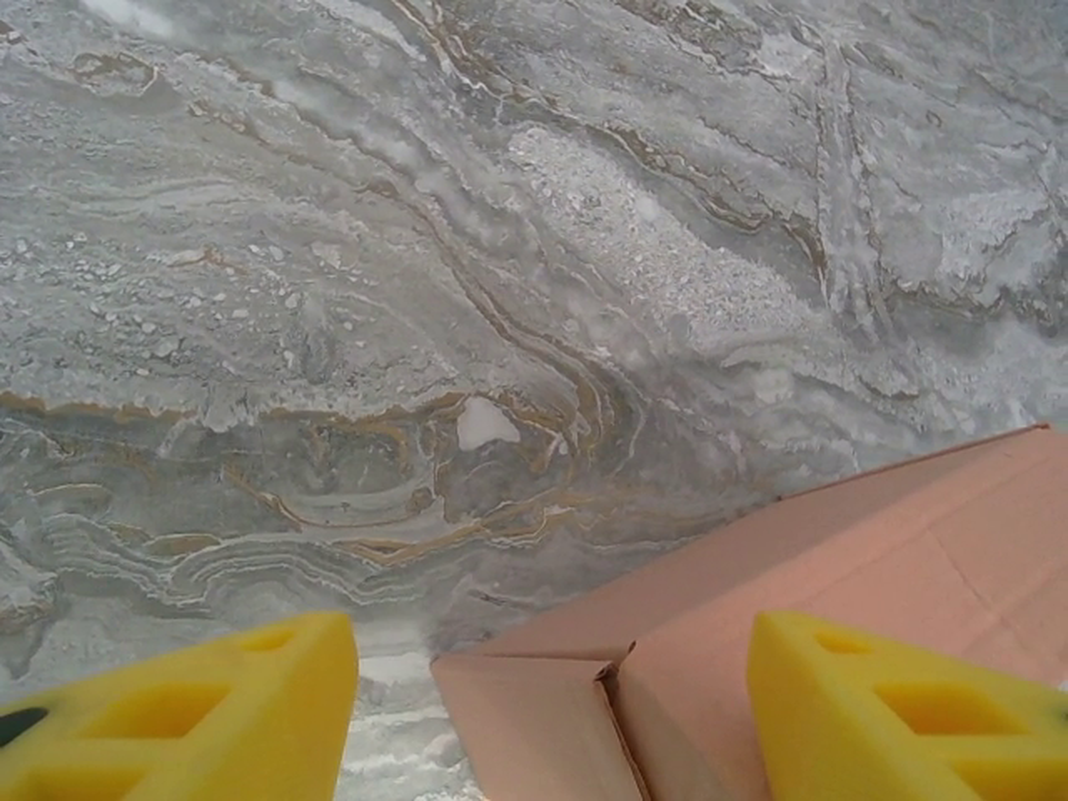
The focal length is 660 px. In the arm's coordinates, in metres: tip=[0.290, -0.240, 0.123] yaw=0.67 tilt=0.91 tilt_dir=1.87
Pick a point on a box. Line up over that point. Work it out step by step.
Box: pixel (609, 700)
Where the gripper would land: (390, 654)
Offset right in the image ≈ 0.016 m
Offset up in the image ≈ -0.007 m
Image right, in the arm's axes = (cos(yaw), sin(yaw)) = (cos(0.67), sin(0.67)) = (0.784, 0.621)
Image up, in the arm's axes = (-sin(yaw), cos(yaw)) = (-0.621, 0.784)
Move = offset right × image right + offset up × image up = 0.016 × (0.784, 0.621) + (-0.007) × (-0.621, 0.784) = (0.017, 0.004) m
New position = tip + move = (0.290, -0.240) + (0.017, 0.004) = (0.307, -0.236) m
Length of the move = √(0.017² + 0.004²) = 0.017 m
Lined up before moving (within 0.02 m)? 0.017 < 0.02, so yes
